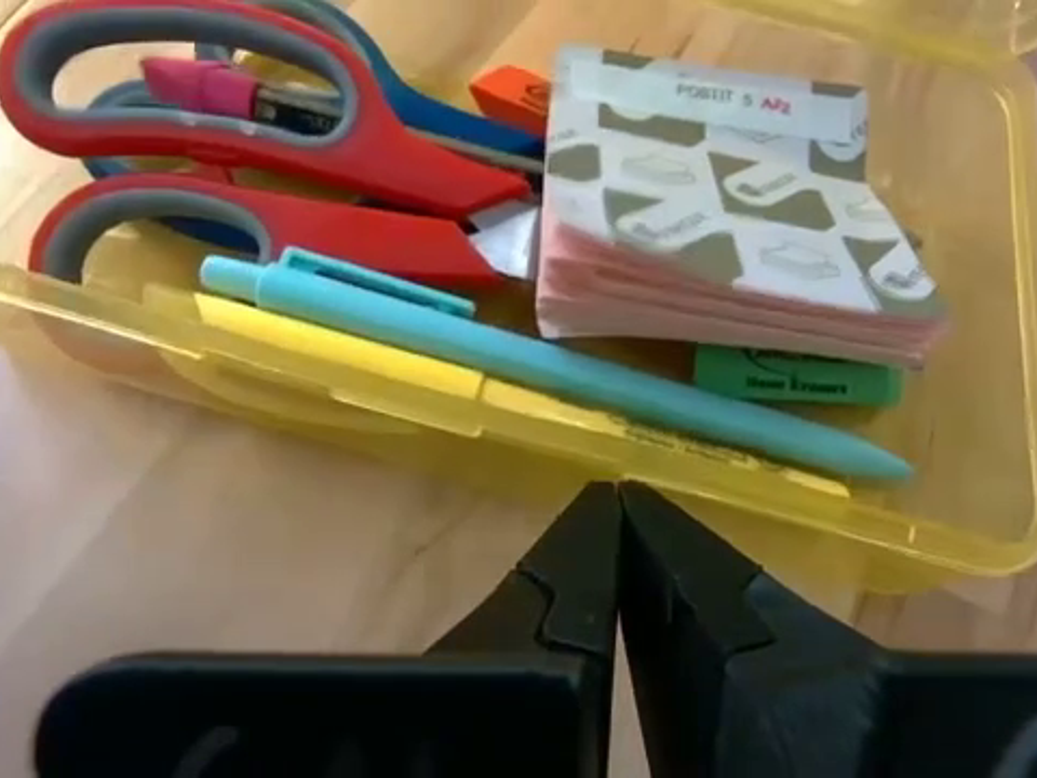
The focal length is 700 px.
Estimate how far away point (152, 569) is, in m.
0.125
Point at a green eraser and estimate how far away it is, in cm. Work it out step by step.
Location: (798, 379)
Opposite edges: (694, 370), (899, 389)
Apparent span = sqrt((899 - 694)^2 + (389 - 370)^2) = 206 px
Physical span: about 4.3 cm
Depth = focal length * physical span / apparent span = 700 * 4.3 / 206 = 14.6 cm
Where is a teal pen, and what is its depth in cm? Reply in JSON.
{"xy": [582, 379], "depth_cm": 13.2}
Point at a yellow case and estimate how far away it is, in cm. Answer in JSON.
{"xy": [515, 433], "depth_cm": 12.5}
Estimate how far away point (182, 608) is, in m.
0.122
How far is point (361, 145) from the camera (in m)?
0.144
